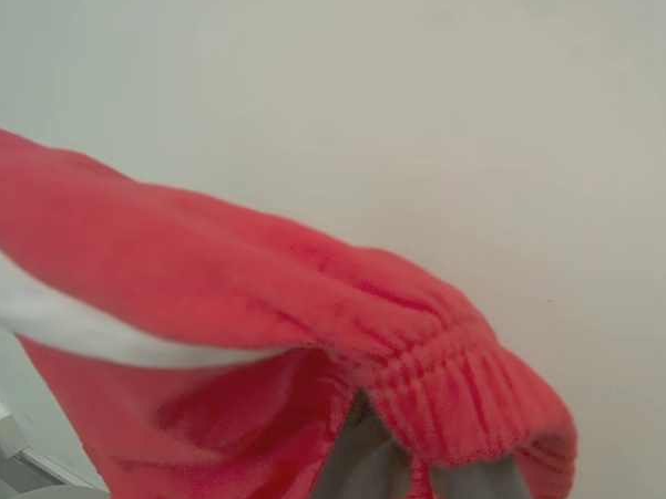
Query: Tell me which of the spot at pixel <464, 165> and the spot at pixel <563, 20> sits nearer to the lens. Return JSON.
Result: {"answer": "spot at pixel <563, 20>"}
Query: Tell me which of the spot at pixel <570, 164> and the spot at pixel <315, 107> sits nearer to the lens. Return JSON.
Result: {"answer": "spot at pixel <570, 164>"}
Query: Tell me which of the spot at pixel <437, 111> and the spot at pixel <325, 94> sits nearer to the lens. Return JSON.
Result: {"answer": "spot at pixel <437, 111>"}
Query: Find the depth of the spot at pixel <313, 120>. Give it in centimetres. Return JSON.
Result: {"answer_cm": 41.0}
